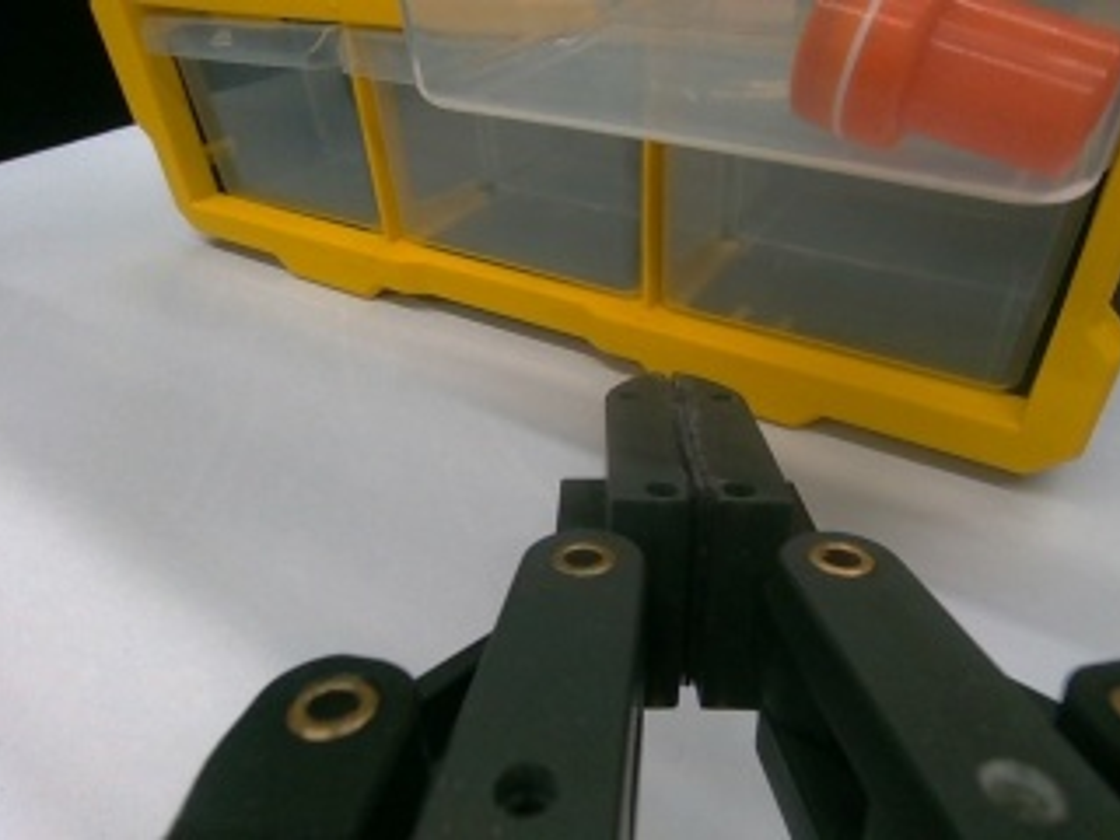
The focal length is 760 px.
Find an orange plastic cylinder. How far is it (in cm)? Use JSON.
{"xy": [988, 75], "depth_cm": 9.6}
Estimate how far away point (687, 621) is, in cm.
8.8
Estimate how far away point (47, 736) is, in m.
0.167
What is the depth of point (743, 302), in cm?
24.2
